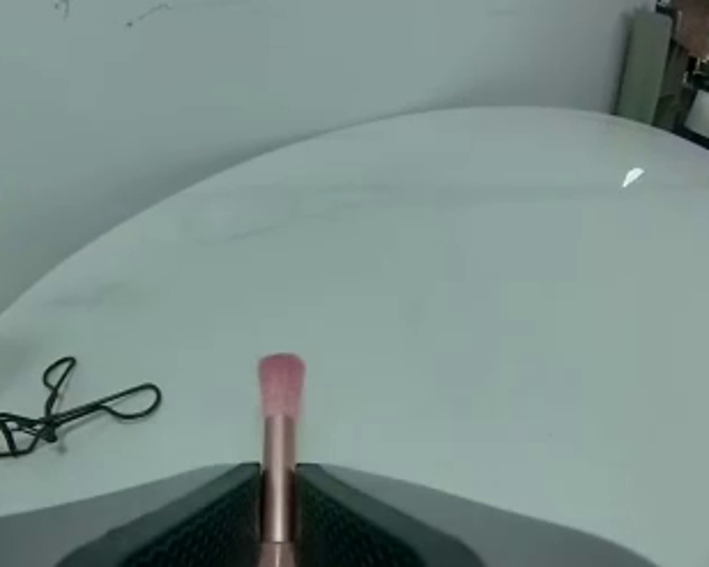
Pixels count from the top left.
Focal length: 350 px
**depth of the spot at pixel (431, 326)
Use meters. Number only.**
0.201

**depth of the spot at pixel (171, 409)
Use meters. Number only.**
0.153

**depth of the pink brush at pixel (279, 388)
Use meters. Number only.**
0.125

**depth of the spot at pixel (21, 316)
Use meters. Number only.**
0.196

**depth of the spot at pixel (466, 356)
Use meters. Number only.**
0.185

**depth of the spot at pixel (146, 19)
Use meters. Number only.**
0.257

